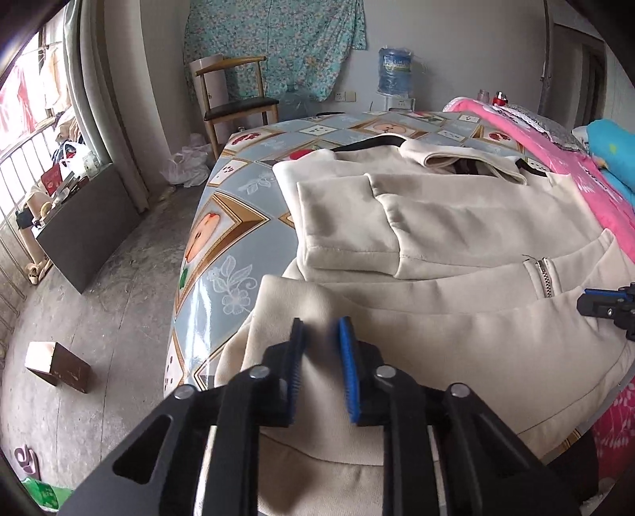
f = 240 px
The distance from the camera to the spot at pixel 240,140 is 440 mm.
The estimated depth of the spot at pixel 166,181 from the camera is 1330 mm.
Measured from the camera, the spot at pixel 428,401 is 67 mm away.
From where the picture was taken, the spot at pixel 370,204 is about 200 mm away.
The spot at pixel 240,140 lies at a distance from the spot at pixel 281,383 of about 496 mm.
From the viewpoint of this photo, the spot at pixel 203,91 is 1090 mm away.
